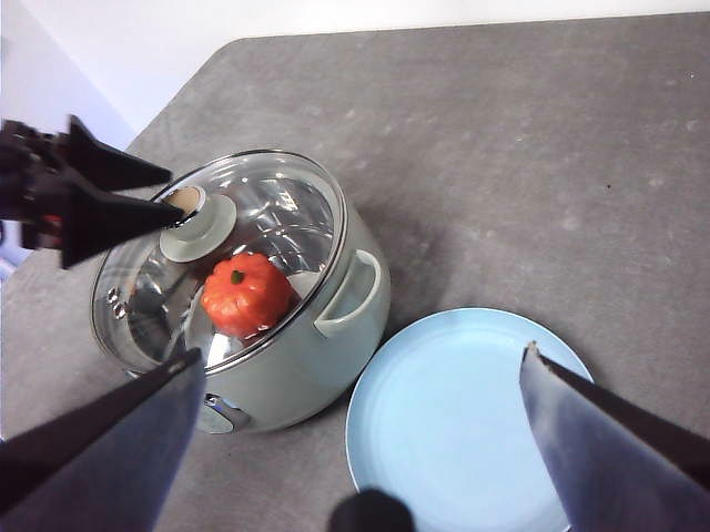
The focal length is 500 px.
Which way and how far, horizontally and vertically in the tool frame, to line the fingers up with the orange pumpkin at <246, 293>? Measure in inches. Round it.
4 in left and 4 in down
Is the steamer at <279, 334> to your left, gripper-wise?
yes
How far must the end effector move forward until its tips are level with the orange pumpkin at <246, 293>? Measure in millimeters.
292 mm
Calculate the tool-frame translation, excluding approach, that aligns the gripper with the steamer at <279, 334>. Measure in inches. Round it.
2 in left and 4 in down
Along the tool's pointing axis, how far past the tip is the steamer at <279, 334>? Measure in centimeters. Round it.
20 cm
